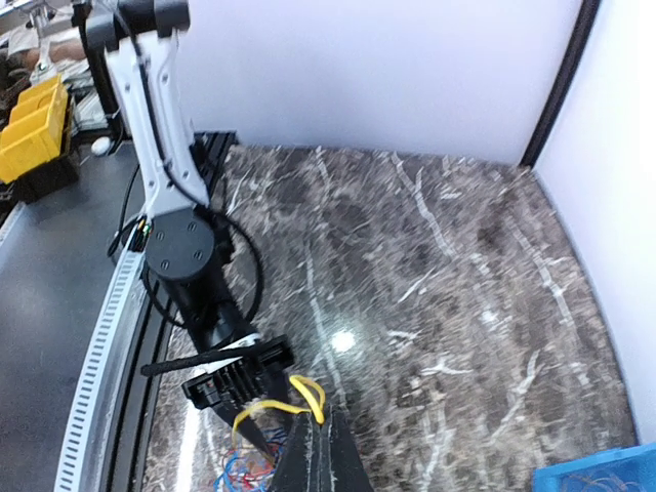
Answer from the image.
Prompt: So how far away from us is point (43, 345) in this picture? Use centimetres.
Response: 40.8 centimetres

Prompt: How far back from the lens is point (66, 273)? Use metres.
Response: 0.493 metres

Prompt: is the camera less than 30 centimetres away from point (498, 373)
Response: no

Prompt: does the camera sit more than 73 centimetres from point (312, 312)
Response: no

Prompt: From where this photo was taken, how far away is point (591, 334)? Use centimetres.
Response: 45.5 centimetres

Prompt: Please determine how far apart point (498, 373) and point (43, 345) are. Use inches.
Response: 26.3 inches

